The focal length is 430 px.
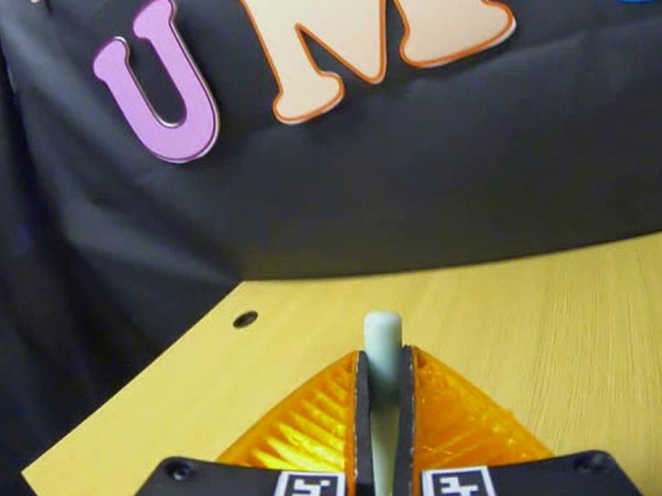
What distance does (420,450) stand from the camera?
85mm

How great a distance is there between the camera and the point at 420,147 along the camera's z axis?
1.841 ft

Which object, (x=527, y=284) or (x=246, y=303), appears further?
(x=246, y=303)

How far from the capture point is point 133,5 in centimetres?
60.4

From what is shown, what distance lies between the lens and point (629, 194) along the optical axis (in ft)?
1.516

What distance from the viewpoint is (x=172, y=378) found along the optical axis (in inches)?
26.77

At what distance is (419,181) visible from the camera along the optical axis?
0.593 m

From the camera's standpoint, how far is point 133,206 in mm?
865

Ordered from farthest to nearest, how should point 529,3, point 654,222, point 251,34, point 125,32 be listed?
point 125,32 > point 251,34 > point 654,222 > point 529,3

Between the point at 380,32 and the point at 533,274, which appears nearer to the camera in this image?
the point at 380,32

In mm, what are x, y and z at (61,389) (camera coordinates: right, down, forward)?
(-666, 424, 822)

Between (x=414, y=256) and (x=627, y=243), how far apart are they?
335 mm

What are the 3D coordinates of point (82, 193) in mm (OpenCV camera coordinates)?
(-632, -123, 923)

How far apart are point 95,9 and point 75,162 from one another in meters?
0.401

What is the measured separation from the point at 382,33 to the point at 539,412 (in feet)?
1.796

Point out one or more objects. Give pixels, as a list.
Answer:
- toothbrush (382, 351)

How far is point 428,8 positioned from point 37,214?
3.397 ft

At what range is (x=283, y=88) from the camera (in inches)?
23.21
